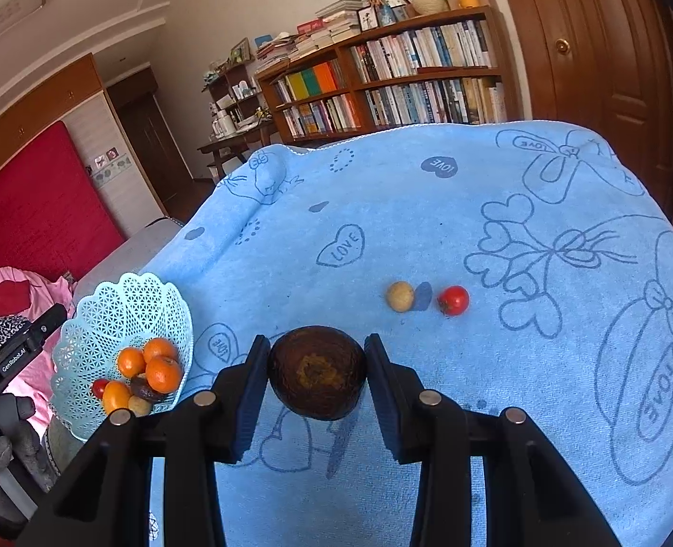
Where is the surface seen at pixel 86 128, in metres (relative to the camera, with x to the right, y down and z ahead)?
(-2.892, -1.700, 2.155)

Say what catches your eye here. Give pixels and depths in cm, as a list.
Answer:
- small red fruit [454, 300]: 23.5 cm
- small tan fruit [399, 296]: 25.9 cm
- blue cloth [415, 219]: 36.1 cm
- pale blue lattice basket [95, 329]: 28.3 cm
- dark brown fruit [317, 371]: 10.6 cm

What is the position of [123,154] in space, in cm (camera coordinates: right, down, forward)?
(-258.0, -145.9, 267.4)

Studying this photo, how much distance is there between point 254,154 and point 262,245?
226mm

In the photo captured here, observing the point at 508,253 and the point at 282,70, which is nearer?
the point at 508,253

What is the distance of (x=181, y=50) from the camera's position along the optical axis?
2.49 meters

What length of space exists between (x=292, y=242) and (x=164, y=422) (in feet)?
1.15

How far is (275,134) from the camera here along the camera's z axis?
2.03 metres

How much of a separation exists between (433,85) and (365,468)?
140.9 centimetres

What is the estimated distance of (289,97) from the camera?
177.1 cm

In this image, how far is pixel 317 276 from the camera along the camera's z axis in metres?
0.34

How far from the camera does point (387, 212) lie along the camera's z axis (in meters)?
0.39

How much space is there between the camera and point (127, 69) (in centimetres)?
299.4

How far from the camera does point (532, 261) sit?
0.25 meters

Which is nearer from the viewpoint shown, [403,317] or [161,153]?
[403,317]

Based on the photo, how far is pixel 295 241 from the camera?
1.331ft

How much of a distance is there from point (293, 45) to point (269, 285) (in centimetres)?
169.5

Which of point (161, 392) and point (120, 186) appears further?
point (120, 186)
